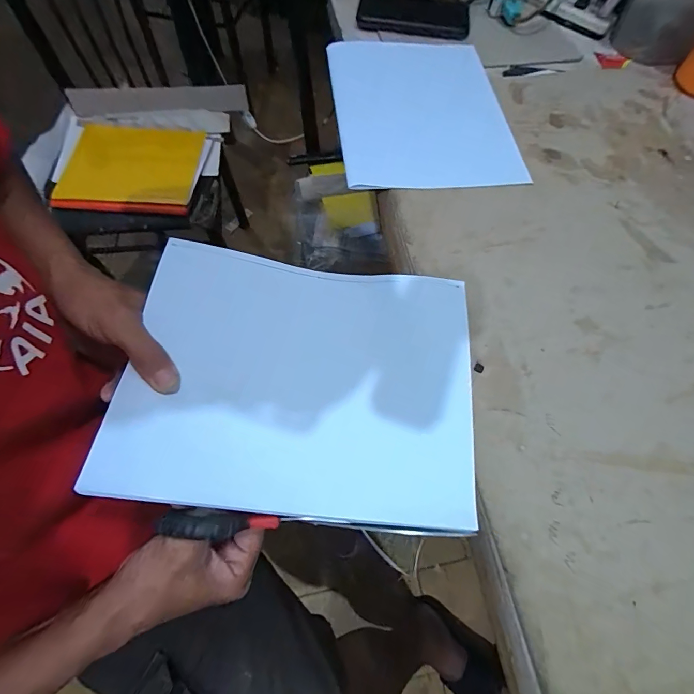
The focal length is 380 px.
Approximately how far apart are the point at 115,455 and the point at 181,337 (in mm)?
98

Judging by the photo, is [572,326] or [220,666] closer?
[572,326]

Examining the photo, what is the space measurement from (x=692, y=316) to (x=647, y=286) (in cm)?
4.7

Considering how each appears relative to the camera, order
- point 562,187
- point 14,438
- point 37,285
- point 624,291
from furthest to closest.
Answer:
1. point 562,187
2. point 624,291
3. point 37,285
4. point 14,438

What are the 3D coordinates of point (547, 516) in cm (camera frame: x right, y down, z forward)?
(15.5, 13.1, 29.6)

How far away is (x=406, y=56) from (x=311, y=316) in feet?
1.368

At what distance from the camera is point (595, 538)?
0.952 feet

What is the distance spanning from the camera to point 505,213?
0.417 meters

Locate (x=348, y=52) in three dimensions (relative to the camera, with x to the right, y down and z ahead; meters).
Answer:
(0.002, -0.398, 0.519)

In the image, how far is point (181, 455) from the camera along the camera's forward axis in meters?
0.279

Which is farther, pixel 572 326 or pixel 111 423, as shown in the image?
pixel 572 326

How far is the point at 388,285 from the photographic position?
36.0cm

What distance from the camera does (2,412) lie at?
0.247 metres

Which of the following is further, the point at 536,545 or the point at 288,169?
the point at 288,169

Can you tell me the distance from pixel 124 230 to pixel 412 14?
631mm

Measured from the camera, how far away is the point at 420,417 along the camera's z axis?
31.8cm

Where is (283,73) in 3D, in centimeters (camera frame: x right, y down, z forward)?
(-22.7, -97.1, 136.2)

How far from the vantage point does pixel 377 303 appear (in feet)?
1.159

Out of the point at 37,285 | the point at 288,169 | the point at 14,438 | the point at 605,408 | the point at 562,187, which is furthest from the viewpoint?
the point at 288,169

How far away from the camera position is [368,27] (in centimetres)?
55.1

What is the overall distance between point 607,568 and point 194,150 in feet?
3.041

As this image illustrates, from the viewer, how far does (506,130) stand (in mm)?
465

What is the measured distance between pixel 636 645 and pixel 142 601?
342 millimetres
